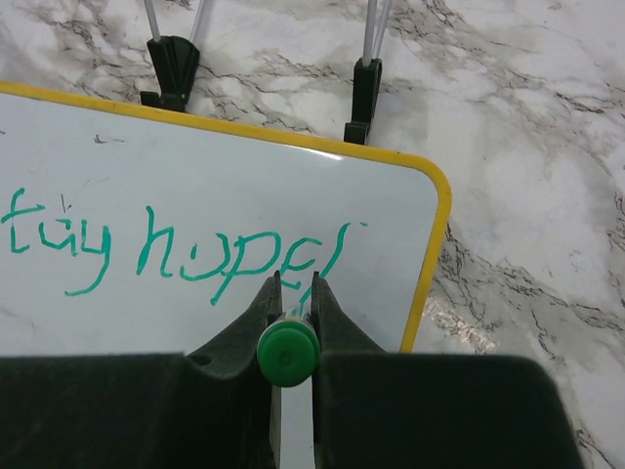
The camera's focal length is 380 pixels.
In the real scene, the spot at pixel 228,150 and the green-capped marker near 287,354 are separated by 12.1 cm, point to point.
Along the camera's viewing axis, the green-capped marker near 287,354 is 7.4 cm out.
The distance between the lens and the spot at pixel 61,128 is 18.1 cm.
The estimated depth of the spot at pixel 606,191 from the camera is 23.1 cm.
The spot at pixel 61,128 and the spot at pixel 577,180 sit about 28.9 cm from each other.
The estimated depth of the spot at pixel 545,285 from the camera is 22.8 cm.
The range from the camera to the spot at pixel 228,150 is 17.3 cm.
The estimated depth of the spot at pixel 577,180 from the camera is 23.5 cm.
